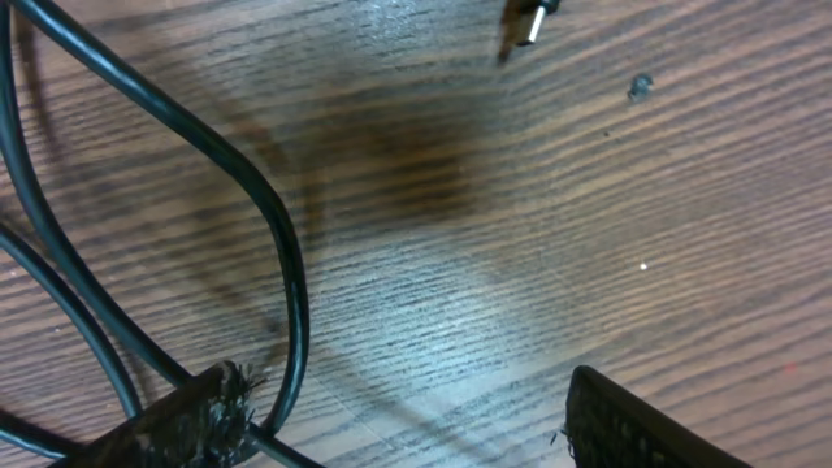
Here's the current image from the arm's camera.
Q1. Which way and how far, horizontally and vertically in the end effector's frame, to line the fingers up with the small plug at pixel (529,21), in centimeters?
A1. It's 2.8 cm to the right and 7.5 cm up.

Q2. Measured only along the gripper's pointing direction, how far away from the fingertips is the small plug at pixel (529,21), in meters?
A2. 0.040 m from the fingertips.

